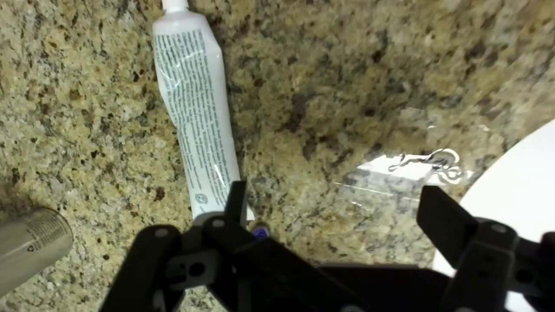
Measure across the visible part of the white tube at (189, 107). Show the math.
Physical span ≈ 4.4 cm
Opposite edges: (167, 111), (227, 102)
Apparent span = √((227 − 167)² + (111 − 102)²) = 61 px
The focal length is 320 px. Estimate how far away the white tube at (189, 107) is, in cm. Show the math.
Distance = focal length × physical span ÷ apparent span = 320 × 4.4 ÷ 61 = 23.1 cm
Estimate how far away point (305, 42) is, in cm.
21.5
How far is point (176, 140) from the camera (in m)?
0.255
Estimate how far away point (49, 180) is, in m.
0.294
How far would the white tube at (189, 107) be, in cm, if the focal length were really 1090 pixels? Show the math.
Distance = focal length × physical span ÷ apparent span = 1090 × 4.4 ÷ 61 = 78.6 cm
